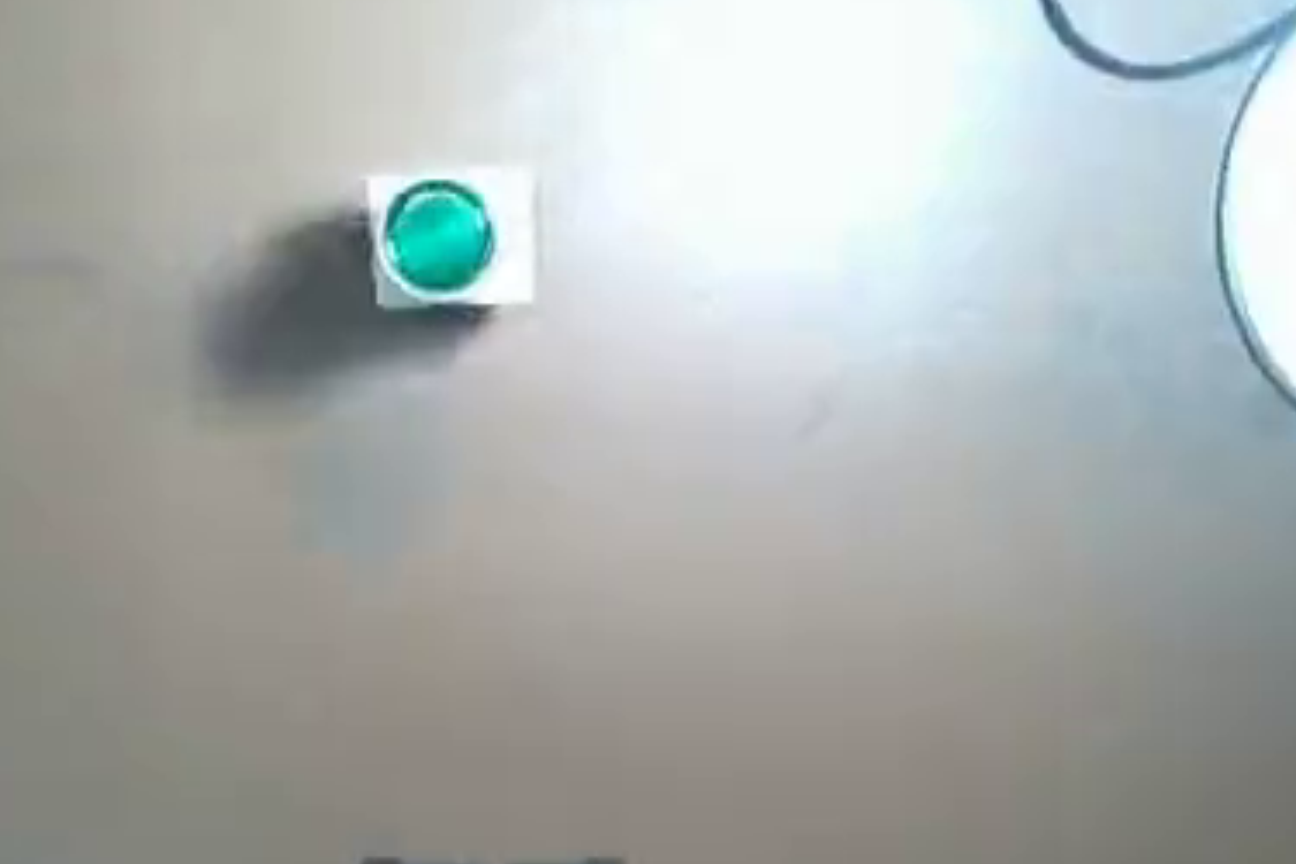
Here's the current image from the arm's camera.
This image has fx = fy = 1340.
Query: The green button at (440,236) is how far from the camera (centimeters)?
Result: 27.5 centimeters.
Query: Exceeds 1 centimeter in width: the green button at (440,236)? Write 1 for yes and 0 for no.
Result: 1
